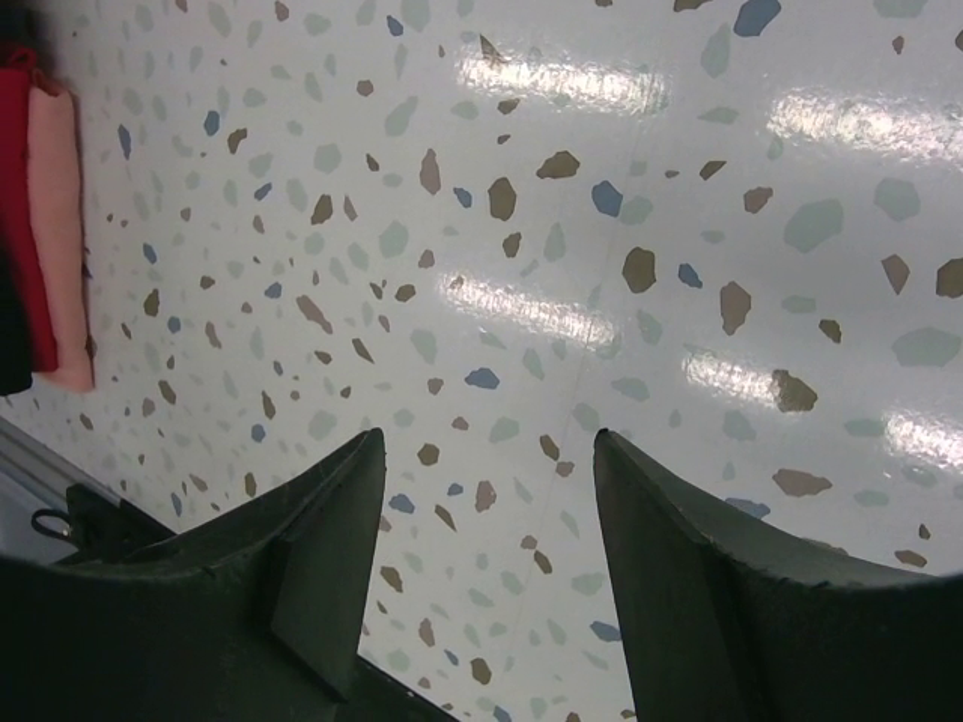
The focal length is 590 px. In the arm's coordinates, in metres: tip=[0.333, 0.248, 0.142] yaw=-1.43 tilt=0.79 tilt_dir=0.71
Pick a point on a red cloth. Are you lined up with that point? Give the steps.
Red cloth: at (21, 239)
Spot straight below the gripper: (633, 349)
Error right in the image: about -0.417 m
Error up in the image: about 0.047 m
Image right, in the arm's axes = (cos(yaw), sin(yaw)) = (cos(-1.43), sin(-1.43)) = (0.140, -0.990)
Image up, in the arm's axes = (-sin(yaw), cos(yaw)) = (0.990, 0.140)
Move = error right * image right + error up * image up = -0.417 * (0.140, -0.990) + 0.047 * (0.990, 0.140) = (-0.012, 0.419) m
New position = tip + move = (0.333, 0.248) + (-0.012, 0.419) = (0.321, 0.667) m
Length of the move = sqrt((-0.012)^2 + 0.419^2) = 0.419 m
Lined up (within 0.02 m)? 0.419 >= 0.02, so no
